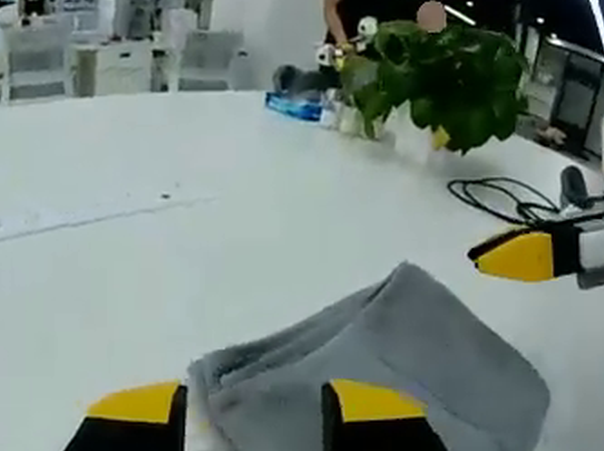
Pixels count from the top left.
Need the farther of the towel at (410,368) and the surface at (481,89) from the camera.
the surface at (481,89)
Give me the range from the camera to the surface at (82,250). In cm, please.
roughly 31.1 cm
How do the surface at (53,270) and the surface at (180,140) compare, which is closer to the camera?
the surface at (53,270)
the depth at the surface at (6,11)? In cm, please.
roughly 204.9 cm
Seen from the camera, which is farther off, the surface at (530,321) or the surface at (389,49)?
the surface at (389,49)
